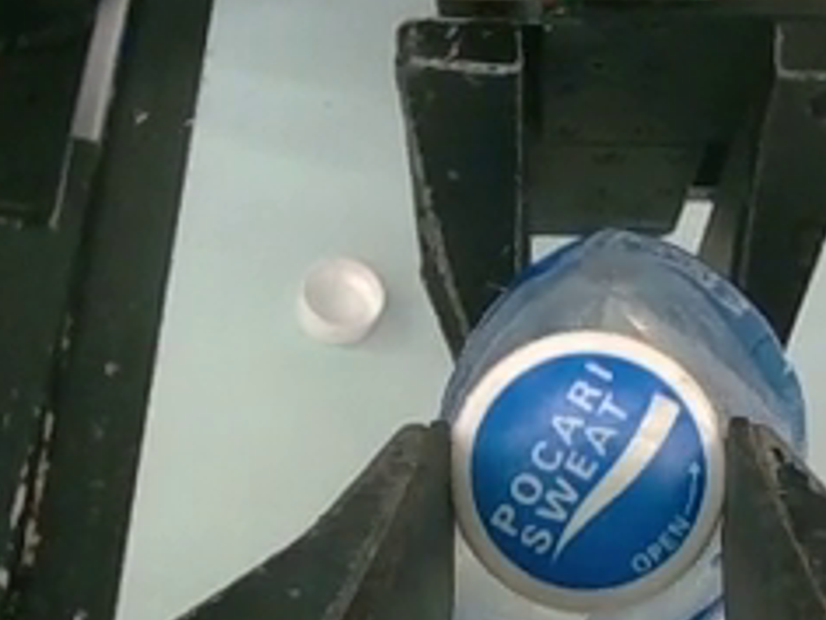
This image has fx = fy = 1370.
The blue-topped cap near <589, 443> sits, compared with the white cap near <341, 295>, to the right in the photo.
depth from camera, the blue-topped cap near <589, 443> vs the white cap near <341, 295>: closer
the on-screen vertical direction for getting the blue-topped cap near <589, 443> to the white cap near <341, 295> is up
